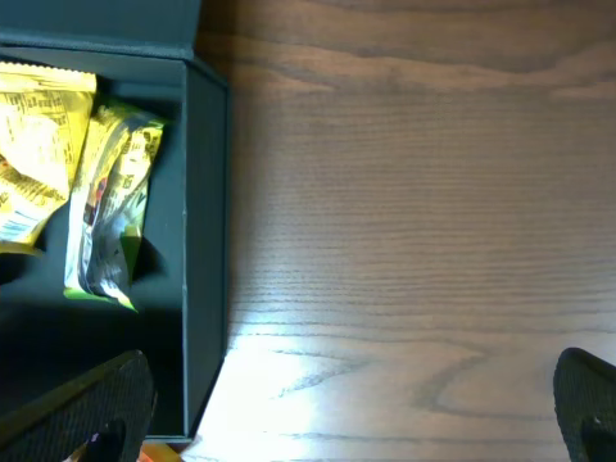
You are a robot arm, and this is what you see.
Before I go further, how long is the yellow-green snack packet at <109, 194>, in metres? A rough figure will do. 0.11 metres
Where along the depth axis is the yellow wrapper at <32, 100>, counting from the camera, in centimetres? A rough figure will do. 20 centimetres
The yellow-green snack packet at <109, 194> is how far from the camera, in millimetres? 223 millimetres
